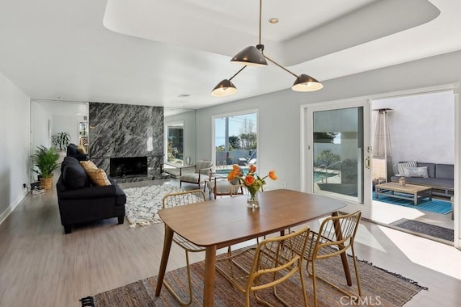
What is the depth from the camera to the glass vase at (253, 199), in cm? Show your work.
Opposite edges: (256, 192), (255, 208)
Real size across the line of sight ≈ 14.7 cm
Apparent size = √((256 − 255)² + (208 − 192)²) = 16 px
Focal length ≈ 240 px
Depth = focal length × real size / apparent size = 240 × 14.7 / 16 = 220.5 cm
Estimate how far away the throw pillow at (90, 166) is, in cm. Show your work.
Opposite edges: (79, 162), (97, 169)
Real size across the line of sight ≈ 33.8 cm
Apparent size = √((97 − 79)² + (169 − 162)²) = 19 px
Depth = focal length × real size / apparent size = 240 × 33.8 / 19 = 426.9 cm
